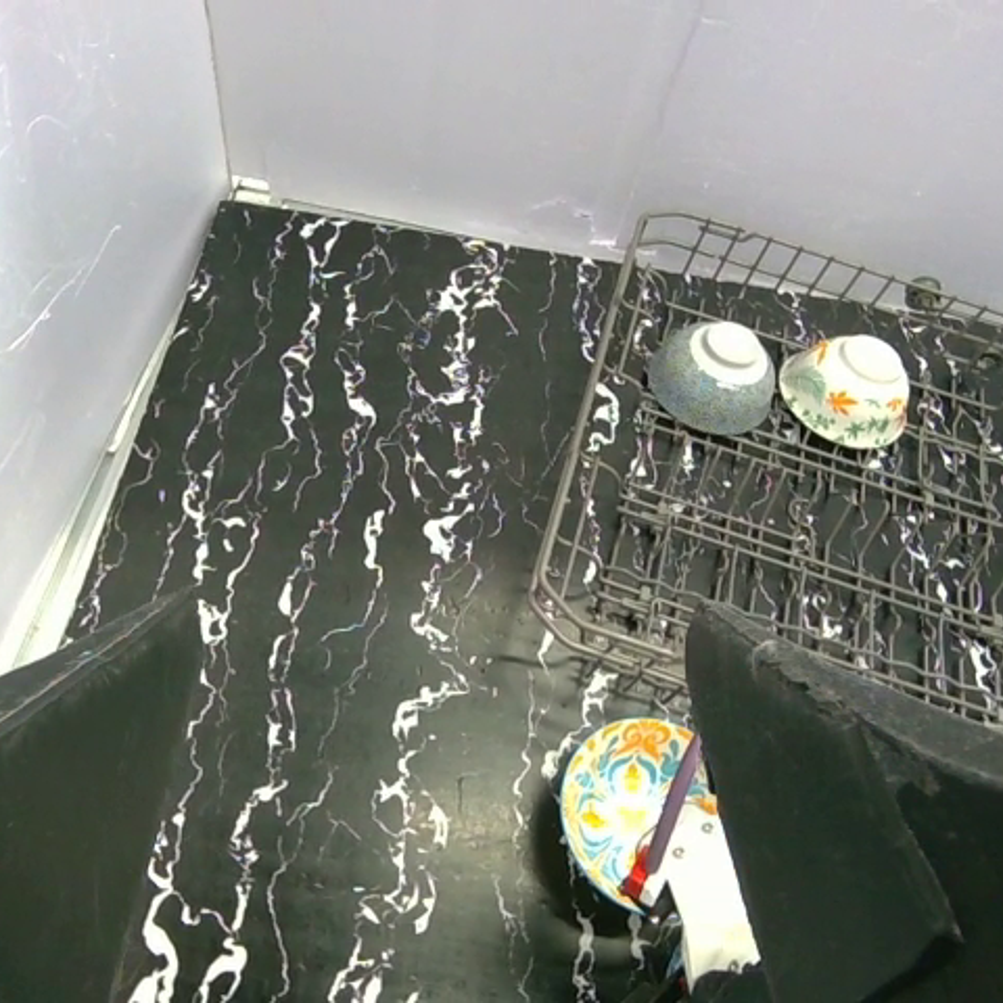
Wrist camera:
Prompt: the speckled bowl at (709, 375), width
Answer in a sentence.
Response: The width across the speckled bowl at (709, 375) works out to 0.107 metres.

Prompt: For the orange-green floral bowl at (621, 772) and the speckled bowl at (709, 375), whose distance to the camera is larger? Answer in a sentence.
Response: Of the orange-green floral bowl at (621, 772) and the speckled bowl at (709, 375), the one sitting further away is the speckled bowl.

Prompt: How far apart are the speckled bowl at (709, 375) and the orange-green floral bowl at (621, 772) in real space, point to point? Answer in a sentence.
Response: The actual distance between the speckled bowl at (709, 375) and the orange-green floral bowl at (621, 772) is close to 0.344 metres.

